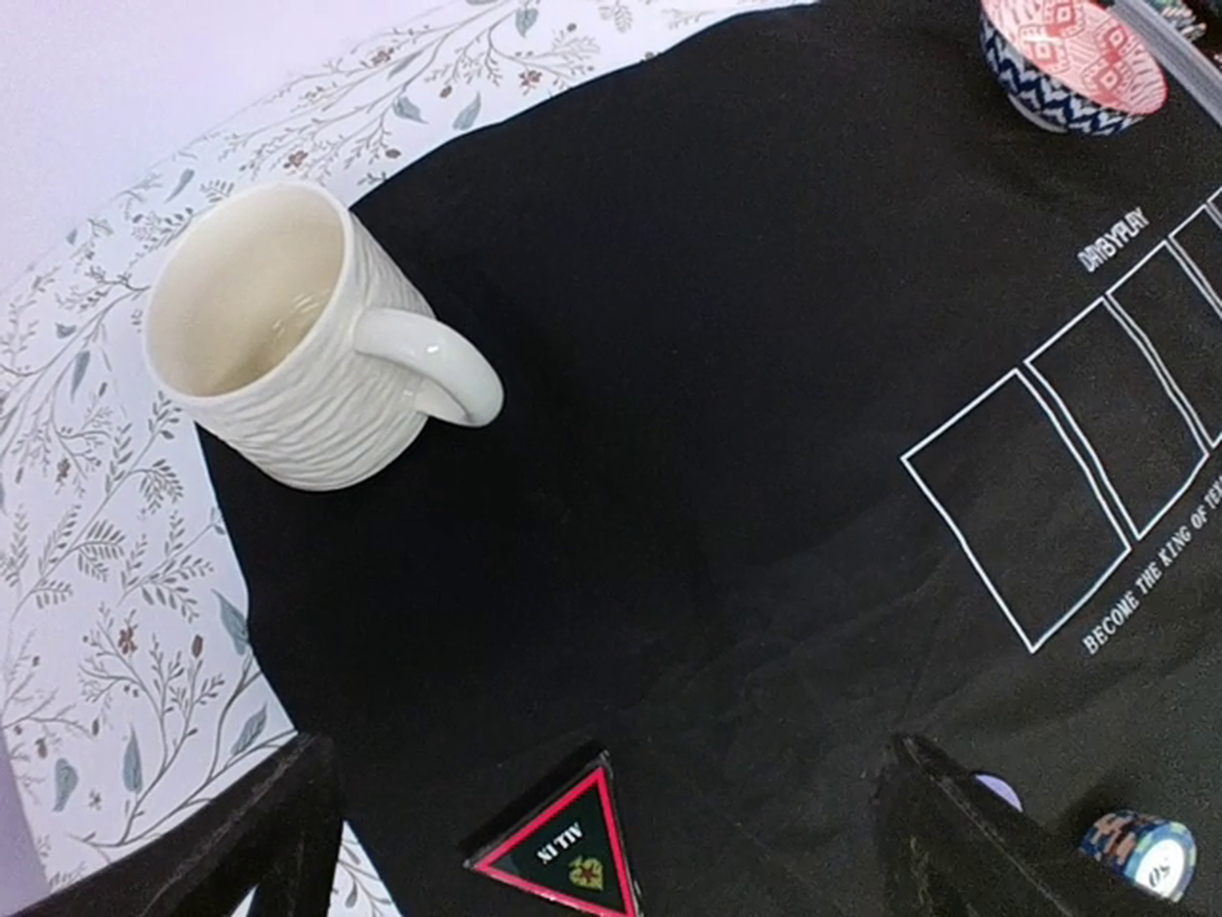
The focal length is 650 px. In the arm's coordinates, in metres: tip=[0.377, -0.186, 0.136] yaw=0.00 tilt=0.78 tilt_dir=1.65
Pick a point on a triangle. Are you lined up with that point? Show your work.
Triangle: at (564, 851)
Going straight down, the gripper lands at: (639, 718)
Gap right in the picture ≈ -0.026 m
Gap up in the picture ≈ -0.049 m
Picture right, in the arm's axes = (cos(yaw), sin(yaw)) = (cos(0.00), sin(0.00)) = (1.000, 0.000)
Picture up, in the arm's axes = (-sin(yaw), cos(yaw)) = (0.000, 1.000)
Move = gap right * picture right + gap up * picture up = -0.026 * (1.000, 0.000) + (-0.049) * (0.000, 1.000) = (-0.026, -0.049) m
Goal = tip + move = (0.377, -0.186) + (-0.026, -0.049) = (0.351, -0.235) m
Length of the move = sqrt((-0.026)^2 + (-0.049)^2) = 0.055 m
Lined up (within 0.02 m)? 0.055 >= 0.02, so no
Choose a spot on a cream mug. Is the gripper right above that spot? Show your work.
Cream mug: at (306, 344)
Going straight down, the gripper lands at: (639, 718)
Gap right in the picture ≈ -0.094 m
Gap up in the picture ≈ 0.107 m
Picture right, in the arm's axes = (cos(yaw), sin(yaw)) = (cos(0.00), sin(0.00)) = (1.000, 0.000)
Picture up, in the arm's axes = (-sin(yaw), cos(yaw)) = (0.000, 1.000)
Move = gap right * picture right + gap up * picture up = -0.094 * (1.000, 0.000) + 0.107 * (0.000, 1.000) = (-0.094, 0.107) m
Goal = tip + move = (0.377, -0.186) + (-0.094, 0.107) = (0.283, -0.079) m
Length of the move = sqrt((-0.094)^2 + 0.107^2) = 0.142 m
Lined up (within 0.02 m)? 0.142 >= 0.02, so no
